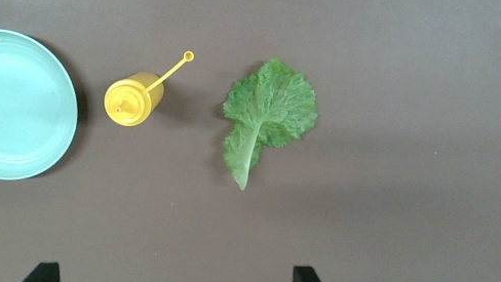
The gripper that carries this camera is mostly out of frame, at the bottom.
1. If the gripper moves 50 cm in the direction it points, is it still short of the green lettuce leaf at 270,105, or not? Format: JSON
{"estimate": false}
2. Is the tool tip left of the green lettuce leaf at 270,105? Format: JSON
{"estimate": true}
